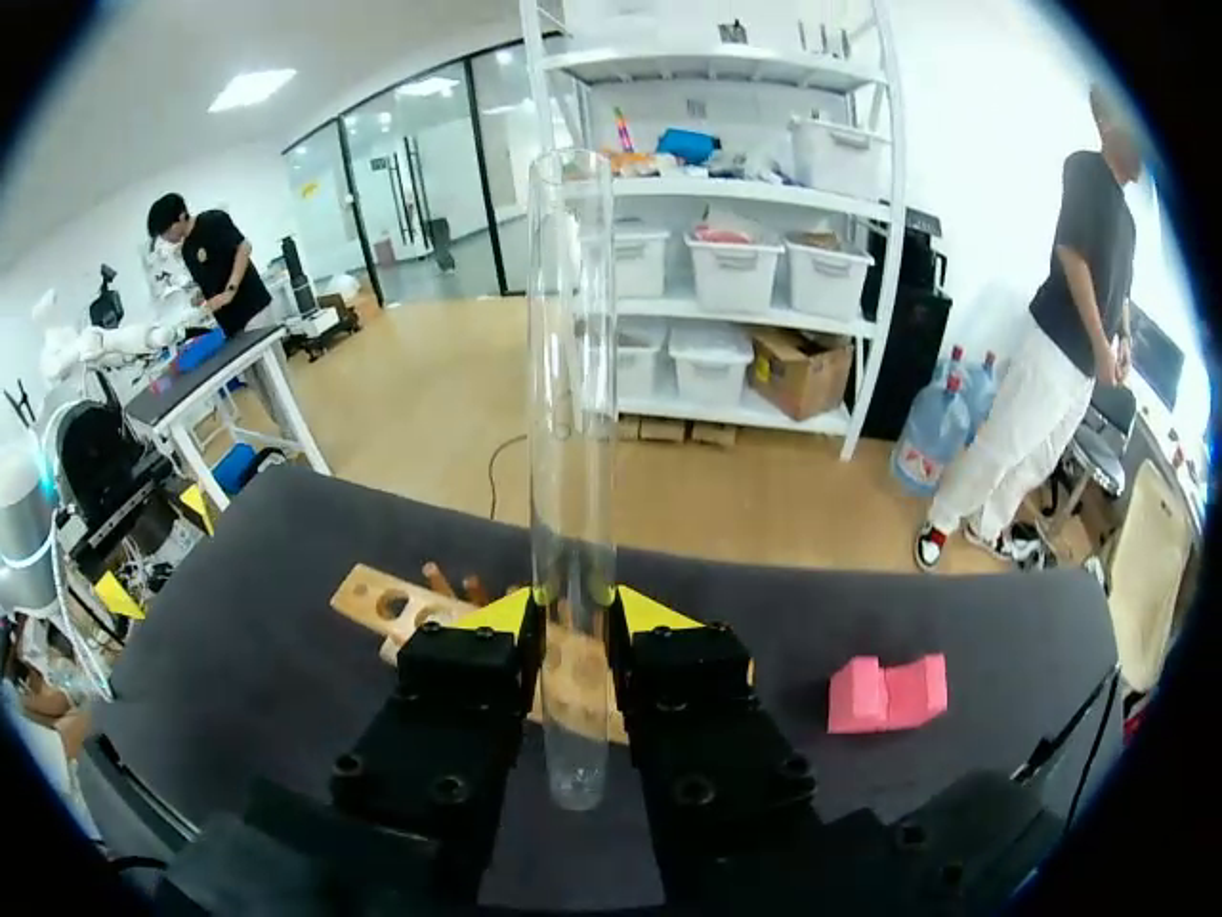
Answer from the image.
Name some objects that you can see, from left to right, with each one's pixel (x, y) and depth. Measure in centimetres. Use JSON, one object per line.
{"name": "cardboard box", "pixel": [627, 426], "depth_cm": 166.8}
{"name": "white plastic storage bin", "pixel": [638, 249], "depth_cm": 117.9}
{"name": "white plastic storage bin", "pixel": [640, 341], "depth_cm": 149.6}
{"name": "white metal shelf", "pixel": [659, 186], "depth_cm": 103.5}
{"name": "white metal shelf", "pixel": [665, 402], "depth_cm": 154.6}
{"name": "white metal shelf", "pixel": [676, 304], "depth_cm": 126.3}
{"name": "cardboard box", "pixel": [701, 432], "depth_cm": 158.0}
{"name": "white plastic storage bin", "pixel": [711, 360], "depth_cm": 136.6}
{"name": "white plastic storage bin", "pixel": [730, 277], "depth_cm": 109.9}
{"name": "cardboard box", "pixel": [804, 377], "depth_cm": 125.3}
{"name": "white plastic storage bin", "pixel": [823, 281], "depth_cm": 103.3}
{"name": "white plastic storage bin", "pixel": [829, 155], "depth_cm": 79.8}
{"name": "pink block", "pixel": [858, 702], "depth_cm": 16.4}

